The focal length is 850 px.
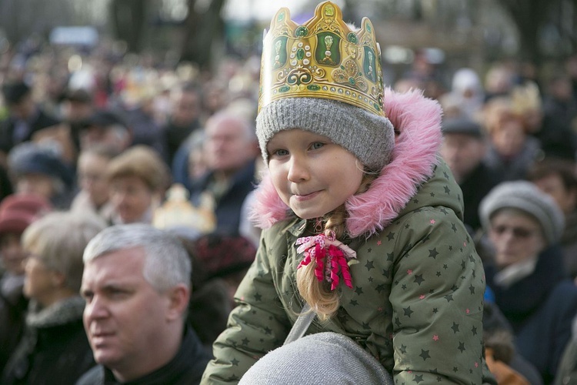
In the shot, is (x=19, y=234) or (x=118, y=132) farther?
(x=118, y=132)

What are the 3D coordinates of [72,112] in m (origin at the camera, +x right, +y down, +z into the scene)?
(-2.63, -0.97, 10.40)

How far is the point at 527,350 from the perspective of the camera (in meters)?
4.89

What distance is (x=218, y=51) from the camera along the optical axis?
34750 mm

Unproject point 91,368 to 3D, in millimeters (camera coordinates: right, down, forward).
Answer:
(-980, 877, 4250)

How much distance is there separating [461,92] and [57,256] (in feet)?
33.7

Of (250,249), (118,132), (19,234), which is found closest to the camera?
(250,249)

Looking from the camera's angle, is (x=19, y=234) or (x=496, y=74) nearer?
(x=19, y=234)

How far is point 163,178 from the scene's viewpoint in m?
6.47

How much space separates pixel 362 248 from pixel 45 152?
5833 millimetres

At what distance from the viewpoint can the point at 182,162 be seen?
30.8 ft

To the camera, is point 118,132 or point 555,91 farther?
point 555,91

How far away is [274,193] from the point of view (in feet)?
8.59

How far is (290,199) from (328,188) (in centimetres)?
11

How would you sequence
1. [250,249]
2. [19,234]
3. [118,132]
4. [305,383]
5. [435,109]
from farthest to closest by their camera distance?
[118,132] → [19,234] → [250,249] → [435,109] → [305,383]

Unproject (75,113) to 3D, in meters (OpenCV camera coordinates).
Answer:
(-2.59, -0.96, 10.38)

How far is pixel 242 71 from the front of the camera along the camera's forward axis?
73.8ft

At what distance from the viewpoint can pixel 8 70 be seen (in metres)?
21.7

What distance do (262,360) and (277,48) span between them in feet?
2.90

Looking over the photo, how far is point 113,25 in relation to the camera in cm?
3894

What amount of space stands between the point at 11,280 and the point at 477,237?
2976mm

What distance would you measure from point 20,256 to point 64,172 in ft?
6.91

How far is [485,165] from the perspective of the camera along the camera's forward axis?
7.34 m
